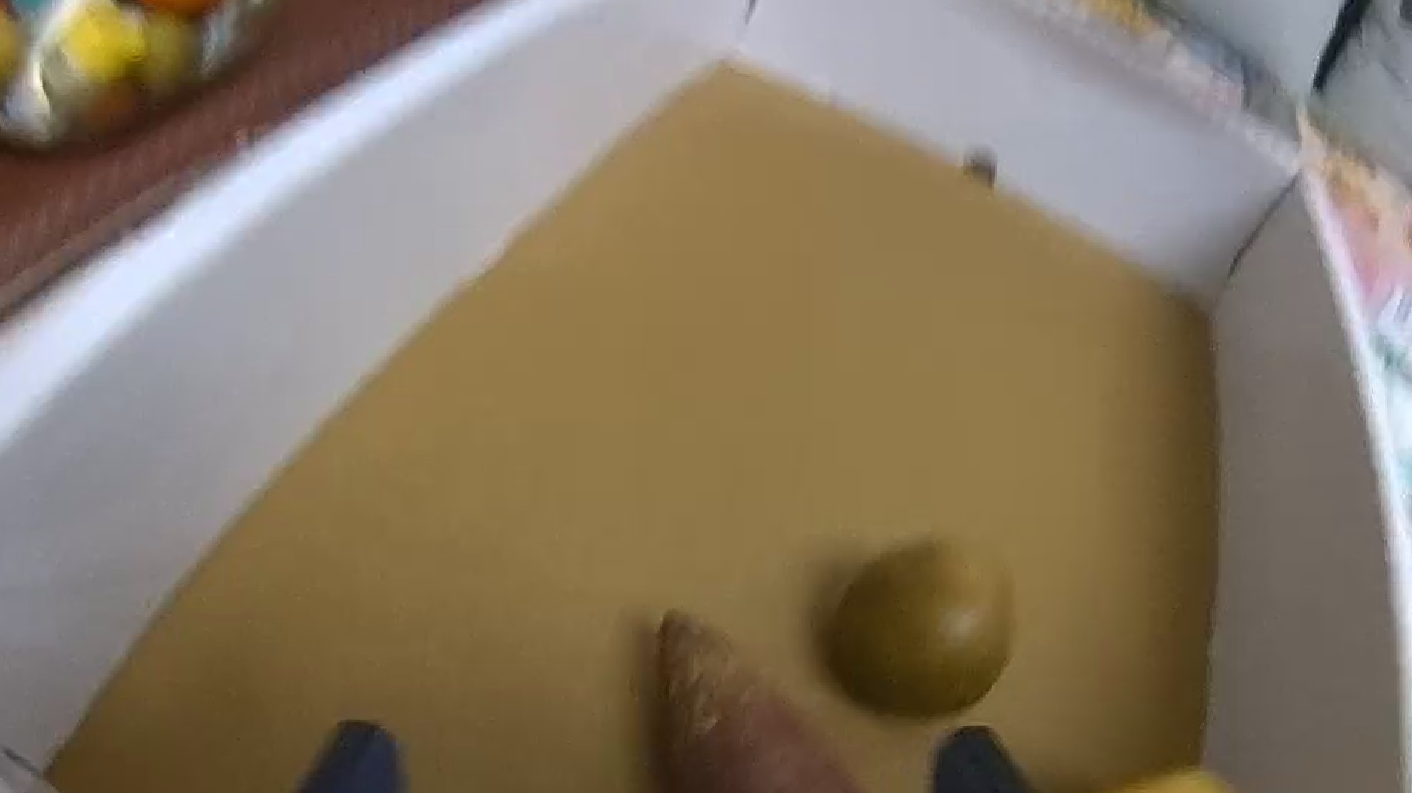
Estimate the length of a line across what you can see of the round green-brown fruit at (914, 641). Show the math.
Actual size ≈ 4.8 cm
Endpoints: (914, 538), (914, 722)
Apparent size = 722 − 538 = 184 px
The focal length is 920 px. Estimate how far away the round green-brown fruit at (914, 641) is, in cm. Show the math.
Depth = focal length × actual size / apparent size = 920 × 4.8 / 184 = 24.0 cm
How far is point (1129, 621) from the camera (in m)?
0.28
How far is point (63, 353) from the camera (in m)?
0.14
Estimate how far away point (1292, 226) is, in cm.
33.8
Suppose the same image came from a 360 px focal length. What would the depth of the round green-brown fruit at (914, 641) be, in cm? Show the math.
Depth = focal length × actual size / apparent size = 360 × 4.8 / 184 = 9.4 cm
